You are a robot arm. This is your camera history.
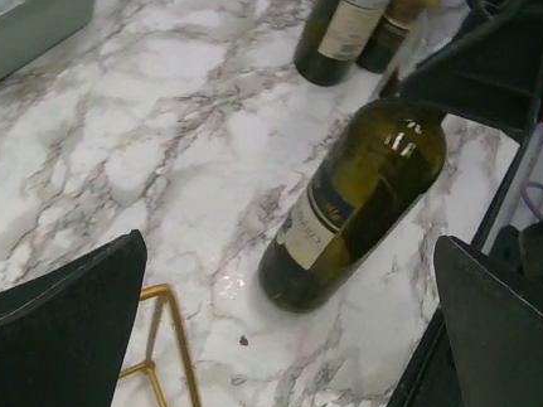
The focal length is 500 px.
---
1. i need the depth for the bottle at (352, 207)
13.2 inches
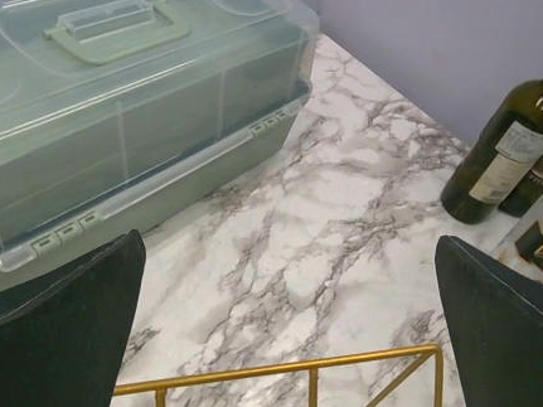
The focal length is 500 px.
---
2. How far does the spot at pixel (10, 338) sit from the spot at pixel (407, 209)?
24.4 inches
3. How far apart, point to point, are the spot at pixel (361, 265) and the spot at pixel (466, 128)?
14.8 inches
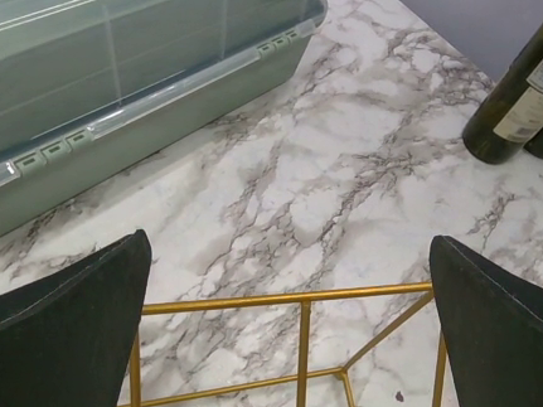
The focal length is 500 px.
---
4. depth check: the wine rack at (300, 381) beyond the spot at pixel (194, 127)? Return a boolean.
false
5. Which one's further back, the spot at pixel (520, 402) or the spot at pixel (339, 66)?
the spot at pixel (339, 66)
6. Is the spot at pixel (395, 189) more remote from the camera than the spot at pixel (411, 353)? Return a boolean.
true
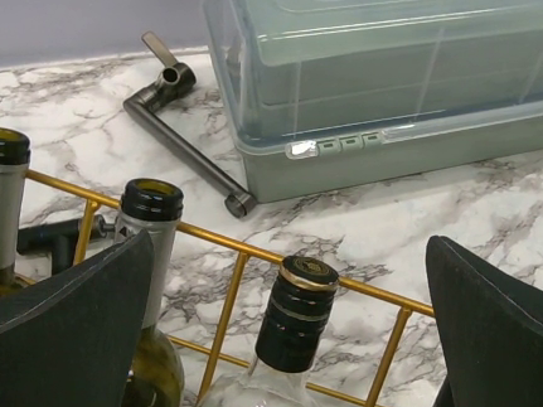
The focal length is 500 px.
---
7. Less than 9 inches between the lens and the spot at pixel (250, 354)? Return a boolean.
false
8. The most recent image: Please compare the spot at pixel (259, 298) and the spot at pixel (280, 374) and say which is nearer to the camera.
the spot at pixel (280, 374)
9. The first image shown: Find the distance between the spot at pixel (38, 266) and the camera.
17.1 inches
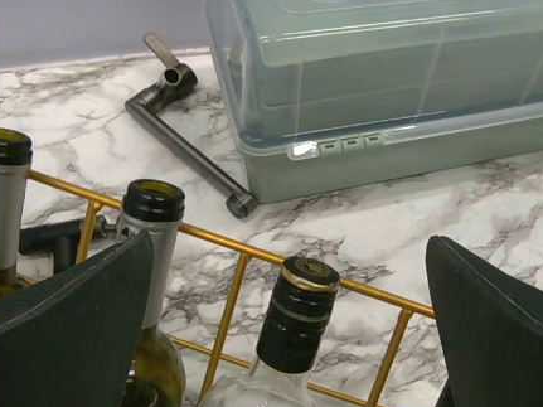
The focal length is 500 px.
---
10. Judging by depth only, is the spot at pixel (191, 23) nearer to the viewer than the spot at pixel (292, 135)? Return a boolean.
false
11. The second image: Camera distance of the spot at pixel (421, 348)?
11.9 inches
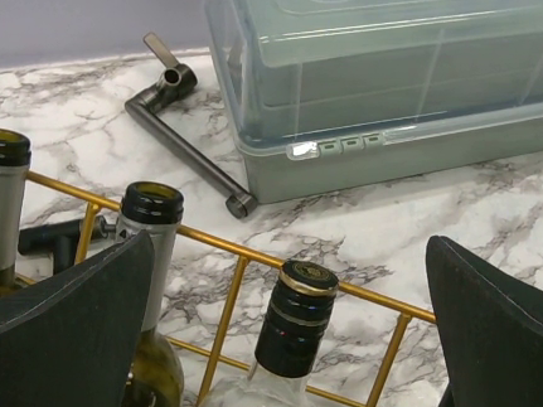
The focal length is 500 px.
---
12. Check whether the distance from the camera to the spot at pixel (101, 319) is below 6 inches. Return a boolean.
true
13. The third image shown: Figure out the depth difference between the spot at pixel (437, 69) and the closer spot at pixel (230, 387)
11.0 inches
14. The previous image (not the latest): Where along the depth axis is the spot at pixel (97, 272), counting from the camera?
4.5 inches
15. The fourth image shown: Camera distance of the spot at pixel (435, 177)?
20.9 inches
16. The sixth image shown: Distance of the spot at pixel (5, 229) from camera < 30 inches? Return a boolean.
true
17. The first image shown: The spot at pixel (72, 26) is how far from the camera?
21.3 inches
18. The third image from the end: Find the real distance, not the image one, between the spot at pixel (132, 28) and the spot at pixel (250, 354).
15.9 inches
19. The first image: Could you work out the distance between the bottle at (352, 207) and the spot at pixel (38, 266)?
10.8 inches
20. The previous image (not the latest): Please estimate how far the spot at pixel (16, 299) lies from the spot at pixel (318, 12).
12.1 inches
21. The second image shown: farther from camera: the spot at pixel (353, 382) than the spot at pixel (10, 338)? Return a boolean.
true
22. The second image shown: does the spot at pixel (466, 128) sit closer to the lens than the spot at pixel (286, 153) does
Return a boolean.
false
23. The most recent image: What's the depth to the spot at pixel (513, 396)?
3.3 inches
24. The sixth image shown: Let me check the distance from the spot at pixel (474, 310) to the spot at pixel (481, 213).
17.4 inches
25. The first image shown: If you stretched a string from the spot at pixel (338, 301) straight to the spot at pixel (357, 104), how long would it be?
10.3 inches
